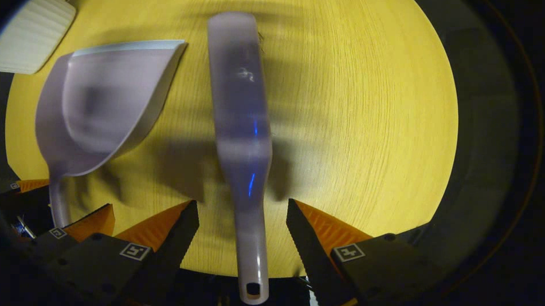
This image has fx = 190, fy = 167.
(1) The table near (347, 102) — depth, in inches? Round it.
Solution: It's roughly 6 inches from the lens.
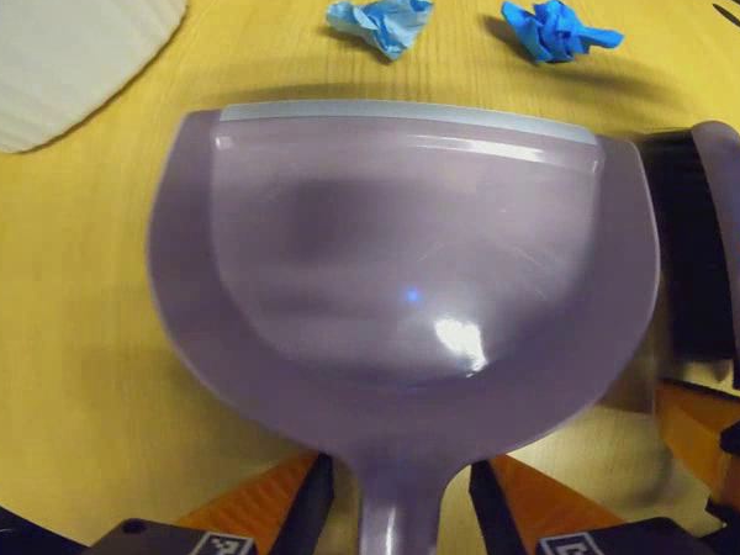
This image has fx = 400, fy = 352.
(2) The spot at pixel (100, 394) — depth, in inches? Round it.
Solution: It's roughly 6 inches from the lens.
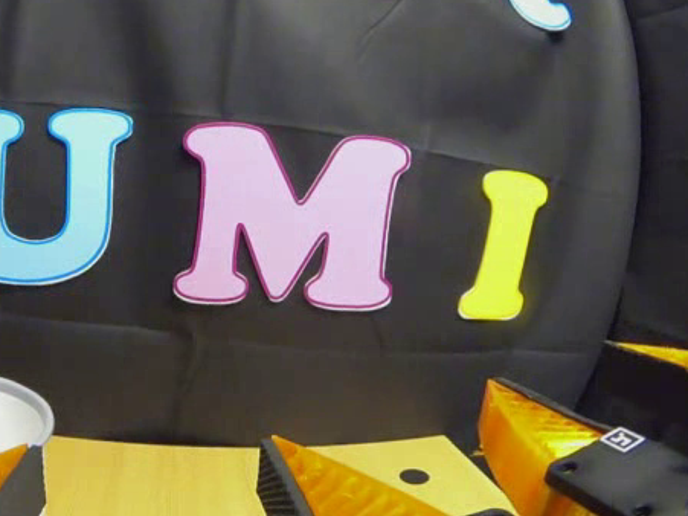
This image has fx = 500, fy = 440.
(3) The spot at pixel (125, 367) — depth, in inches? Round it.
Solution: It's roughly 22 inches from the lens.
